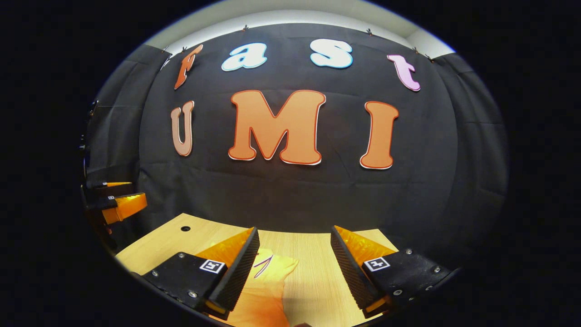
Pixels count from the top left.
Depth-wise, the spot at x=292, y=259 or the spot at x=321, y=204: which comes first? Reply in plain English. Of the spot at x=292, y=259 and the spot at x=321, y=204, nearest the camera position is the spot at x=292, y=259.
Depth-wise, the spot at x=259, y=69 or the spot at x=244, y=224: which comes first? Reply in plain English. Of the spot at x=259, y=69 and the spot at x=244, y=224, nearest the camera position is the spot at x=259, y=69.
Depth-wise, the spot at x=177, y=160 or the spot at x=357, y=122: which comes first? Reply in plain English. Of the spot at x=177, y=160 and the spot at x=357, y=122, nearest the camera position is the spot at x=357, y=122.
